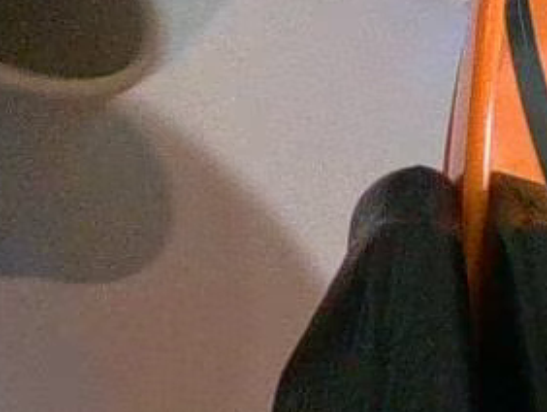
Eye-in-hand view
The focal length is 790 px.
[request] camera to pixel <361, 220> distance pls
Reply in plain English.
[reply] The range from the camera to pixel <361, 220> is 85 mm.
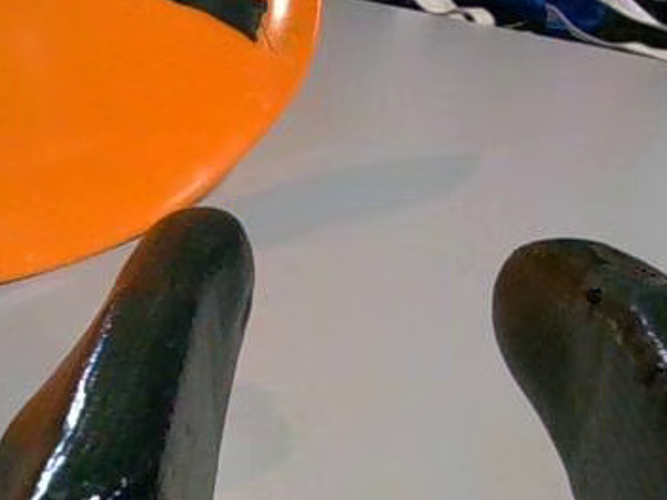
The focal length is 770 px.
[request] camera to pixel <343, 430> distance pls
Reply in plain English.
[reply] The range from the camera to pixel <343, 430> is 188 mm.
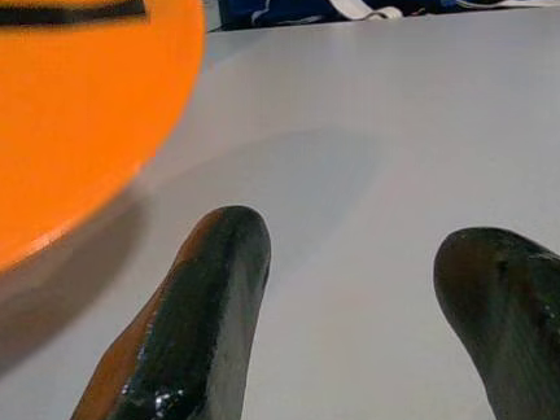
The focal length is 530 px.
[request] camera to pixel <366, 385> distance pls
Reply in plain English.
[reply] The range from the camera to pixel <366, 385> is 156 mm.
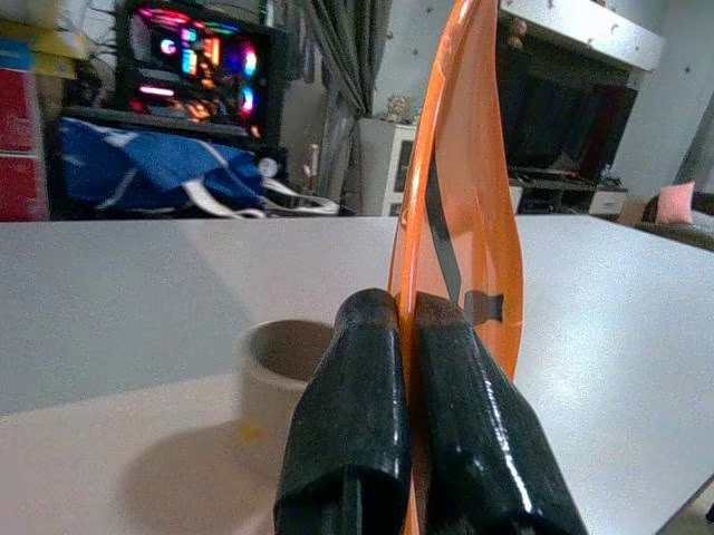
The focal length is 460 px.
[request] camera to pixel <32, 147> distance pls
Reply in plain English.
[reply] The range from the camera to pixel <32, 147> is 627 mm.
